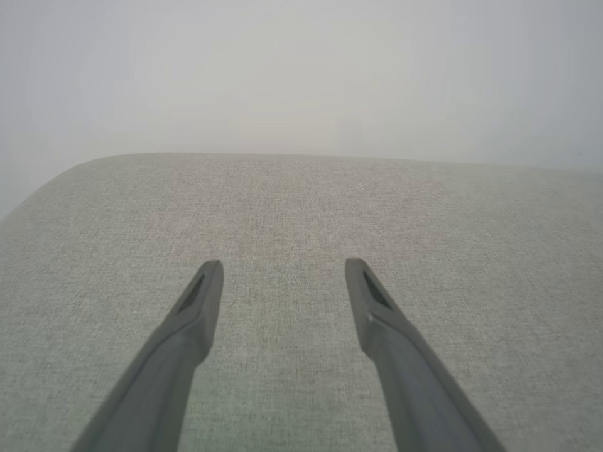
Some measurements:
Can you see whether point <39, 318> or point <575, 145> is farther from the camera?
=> Point <575, 145>
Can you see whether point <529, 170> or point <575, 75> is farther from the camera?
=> Point <575, 75>
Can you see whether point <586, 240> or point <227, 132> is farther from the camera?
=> Point <227, 132>
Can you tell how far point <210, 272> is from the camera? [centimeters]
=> Roughly 9.5 centimetres
